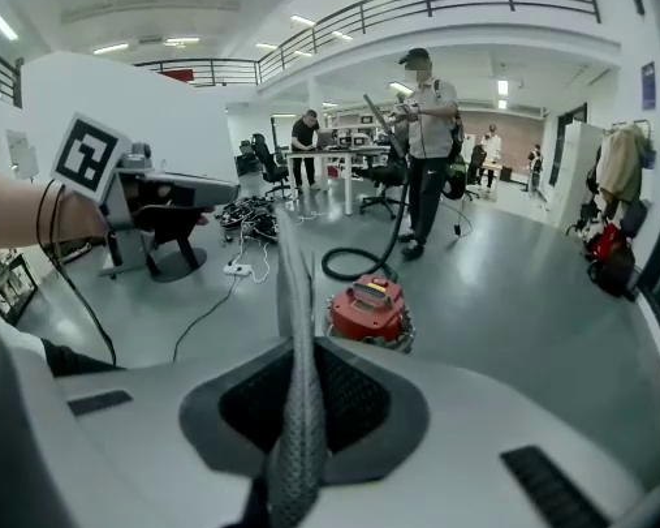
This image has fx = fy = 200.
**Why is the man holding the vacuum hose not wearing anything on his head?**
He is actually wearing a dark cap.

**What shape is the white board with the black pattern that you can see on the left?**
The board with the black pattern is square.

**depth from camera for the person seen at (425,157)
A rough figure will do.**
I'd say 4 feet.

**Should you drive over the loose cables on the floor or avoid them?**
Avoid.

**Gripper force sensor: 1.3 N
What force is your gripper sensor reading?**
My gripper force sensor is reading 1.3 N.

